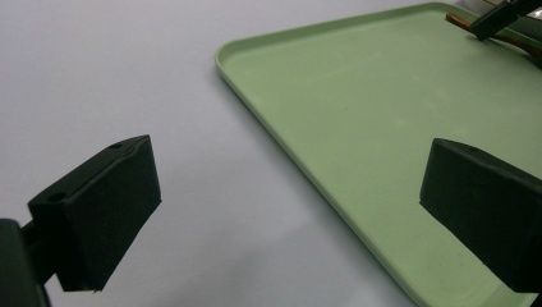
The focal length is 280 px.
Work out how far the spot at [5, 170] is from the camera's viewpoint. (in centimetres) Use a full sentence.

Relative to the camera, the spot at [5, 170] sits at a depth of 15.6 centimetres.

Depth difference? the spot at [50, 70] vs. the spot at [354, 187]. (in centimetres) Use a full sentence.

Seen from the camera, the spot at [50, 70] lies further off than the spot at [354, 187] by about 4.0 centimetres.

Next, the distance between the spot at [519, 82] and the spot at [354, 187]. (in centimetres) Use a full sentence.

The real-world distance between the spot at [519, 82] and the spot at [354, 187] is approximately 25.7 centimetres.

